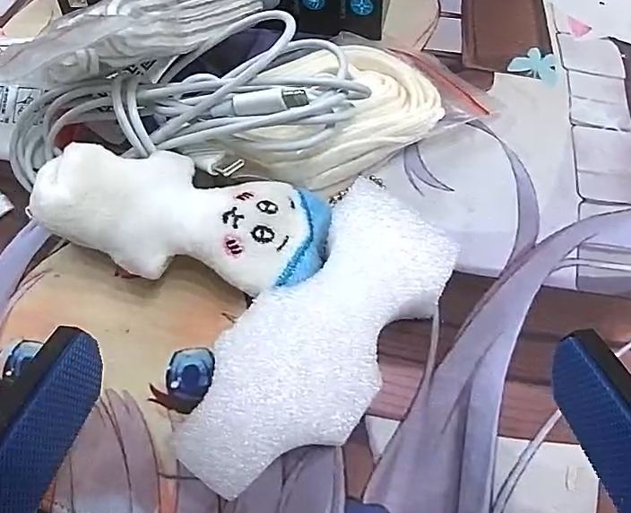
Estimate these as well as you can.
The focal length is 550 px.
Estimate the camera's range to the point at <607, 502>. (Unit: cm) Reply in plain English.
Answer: Looks like 12.7 centimetres.
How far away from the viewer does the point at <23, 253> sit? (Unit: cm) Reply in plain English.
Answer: 17.8 centimetres.
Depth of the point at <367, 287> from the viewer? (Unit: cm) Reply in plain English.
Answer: About 13.8 centimetres.
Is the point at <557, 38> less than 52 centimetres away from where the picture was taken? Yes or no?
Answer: Yes.
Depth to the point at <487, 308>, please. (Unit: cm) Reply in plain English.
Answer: Around 16.1 centimetres.
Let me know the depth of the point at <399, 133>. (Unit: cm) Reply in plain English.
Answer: 18.0 centimetres, roughly.
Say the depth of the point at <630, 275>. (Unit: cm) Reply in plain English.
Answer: Roughly 16.3 centimetres.
